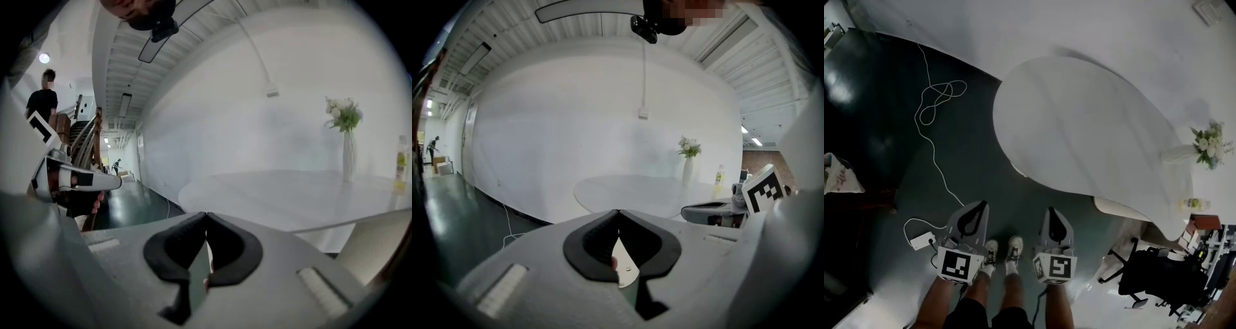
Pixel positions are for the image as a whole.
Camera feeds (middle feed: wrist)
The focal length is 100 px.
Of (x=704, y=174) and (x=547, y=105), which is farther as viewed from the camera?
(x=704, y=174)

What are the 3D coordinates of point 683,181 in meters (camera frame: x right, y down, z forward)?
(0.488, 0.132, 0.639)

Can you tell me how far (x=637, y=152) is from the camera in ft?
2.734

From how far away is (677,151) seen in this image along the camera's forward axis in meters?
0.849

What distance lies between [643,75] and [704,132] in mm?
901

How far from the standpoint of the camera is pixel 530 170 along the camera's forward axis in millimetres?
801

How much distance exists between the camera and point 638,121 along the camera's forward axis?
0.812 metres

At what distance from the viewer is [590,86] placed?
0.758 metres

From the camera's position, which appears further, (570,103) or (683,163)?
(683,163)

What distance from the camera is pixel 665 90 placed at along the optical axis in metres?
0.795

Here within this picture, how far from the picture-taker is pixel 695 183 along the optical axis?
75.3 centimetres

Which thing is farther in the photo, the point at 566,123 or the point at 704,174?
the point at 704,174

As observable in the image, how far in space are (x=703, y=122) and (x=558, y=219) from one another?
6.324ft

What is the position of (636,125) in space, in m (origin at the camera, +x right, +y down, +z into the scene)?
(0.169, -0.344, 0.814)

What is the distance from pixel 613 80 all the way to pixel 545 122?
764 mm

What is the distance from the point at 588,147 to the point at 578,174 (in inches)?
10.14

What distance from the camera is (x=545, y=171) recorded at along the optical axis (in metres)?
0.810

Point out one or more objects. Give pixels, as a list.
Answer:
- table [636, 190]
